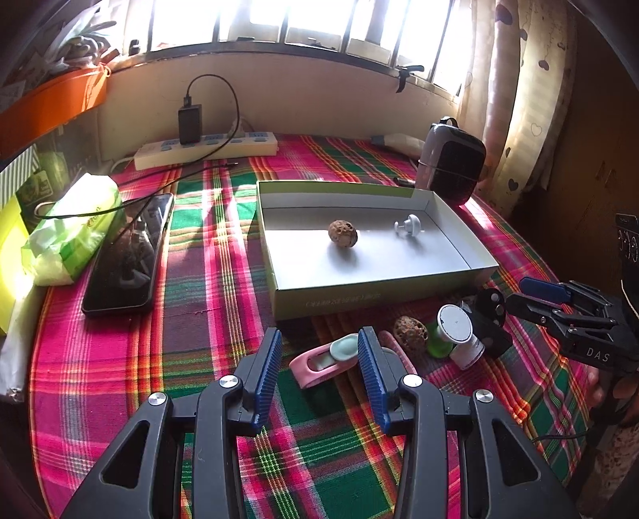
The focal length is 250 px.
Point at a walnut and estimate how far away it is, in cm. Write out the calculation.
Location: (343, 234)
Edges: (331, 222), (354, 245)
Span in the image = √((354 - 331)² + (245 - 222)²) = 33 px
Actual span ≈ 3.0 cm
Distance from the camera = focal length × actual span / span in the image = 250 × 3.0 / 33 = 22.7 cm
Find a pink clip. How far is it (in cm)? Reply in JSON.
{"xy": [319, 362], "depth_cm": 14.2}
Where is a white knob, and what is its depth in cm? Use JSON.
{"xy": [408, 226], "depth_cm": 26.9}
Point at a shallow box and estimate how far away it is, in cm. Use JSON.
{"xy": [376, 297], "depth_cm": 18.4}
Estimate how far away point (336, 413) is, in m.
0.136
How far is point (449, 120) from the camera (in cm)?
32.8
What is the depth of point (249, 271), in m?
0.203
